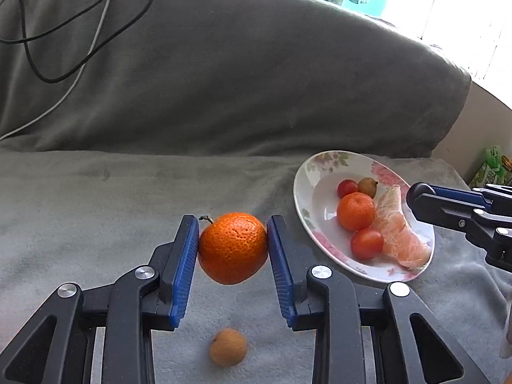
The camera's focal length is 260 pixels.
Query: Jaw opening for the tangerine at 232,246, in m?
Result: I'd estimate 0.035 m.
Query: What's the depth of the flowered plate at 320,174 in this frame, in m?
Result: Its depth is about 0.283 m.
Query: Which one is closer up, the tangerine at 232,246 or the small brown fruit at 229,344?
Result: Closer: the tangerine
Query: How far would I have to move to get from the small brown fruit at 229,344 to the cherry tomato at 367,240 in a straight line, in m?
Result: roughly 0.153 m
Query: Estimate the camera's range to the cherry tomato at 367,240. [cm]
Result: The camera is 21.2 cm from the cherry tomato at 367,240.
